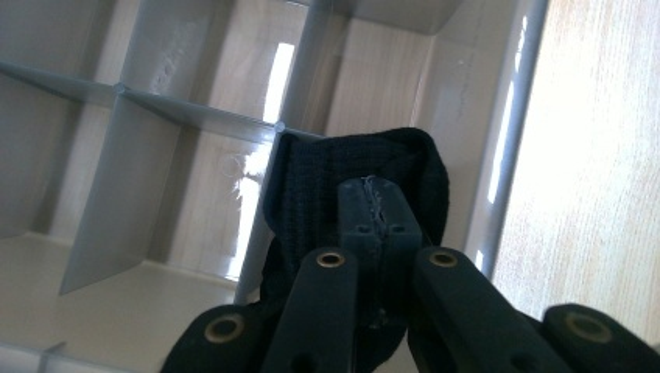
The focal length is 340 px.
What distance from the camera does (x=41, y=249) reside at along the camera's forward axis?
0.150 metres

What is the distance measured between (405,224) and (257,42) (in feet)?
0.438

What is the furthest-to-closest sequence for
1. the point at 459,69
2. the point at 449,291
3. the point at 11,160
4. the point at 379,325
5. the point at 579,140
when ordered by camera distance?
the point at 579,140 → the point at 11,160 → the point at 459,69 → the point at 379,325 → the point at 449,291

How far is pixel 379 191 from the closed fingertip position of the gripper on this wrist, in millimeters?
24

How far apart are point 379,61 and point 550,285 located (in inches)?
5.45

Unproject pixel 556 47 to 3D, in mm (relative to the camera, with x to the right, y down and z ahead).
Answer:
(114, -70, 169)

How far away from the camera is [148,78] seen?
132 millimetres

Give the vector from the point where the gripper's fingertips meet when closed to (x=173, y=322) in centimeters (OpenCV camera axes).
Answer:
(-6.5, 4.1, 0.5)

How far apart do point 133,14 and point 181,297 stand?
0.142 meters

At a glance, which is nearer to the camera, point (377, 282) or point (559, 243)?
point (377, 282)

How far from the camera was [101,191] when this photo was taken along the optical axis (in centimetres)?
12.1

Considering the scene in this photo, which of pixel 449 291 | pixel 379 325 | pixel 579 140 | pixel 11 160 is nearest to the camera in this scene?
pixel 449 291

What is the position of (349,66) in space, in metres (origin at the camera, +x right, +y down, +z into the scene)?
(0.010, -0.061, 0.169)

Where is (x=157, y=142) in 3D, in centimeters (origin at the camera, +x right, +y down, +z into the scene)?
(-7.6, -2.0, 14.9)

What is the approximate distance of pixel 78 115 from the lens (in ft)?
0.546

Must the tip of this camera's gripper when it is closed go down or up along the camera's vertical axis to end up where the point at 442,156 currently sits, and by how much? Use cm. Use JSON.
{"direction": "up", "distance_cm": 1.8}

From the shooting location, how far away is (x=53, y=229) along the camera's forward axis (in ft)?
0.538

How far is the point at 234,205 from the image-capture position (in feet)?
0.544

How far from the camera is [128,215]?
14.1cm

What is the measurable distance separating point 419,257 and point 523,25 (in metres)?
0.068

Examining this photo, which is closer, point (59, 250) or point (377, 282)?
point (377, 282)

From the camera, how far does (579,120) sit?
0.167 meters

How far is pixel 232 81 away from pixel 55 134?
9.0 centimetres

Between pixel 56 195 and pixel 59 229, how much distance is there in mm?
17

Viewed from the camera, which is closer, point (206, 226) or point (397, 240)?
point (397, 240)

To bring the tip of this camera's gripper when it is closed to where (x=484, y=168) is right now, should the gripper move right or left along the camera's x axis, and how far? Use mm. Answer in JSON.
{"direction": "right", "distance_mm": 31}

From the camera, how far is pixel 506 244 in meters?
0.164
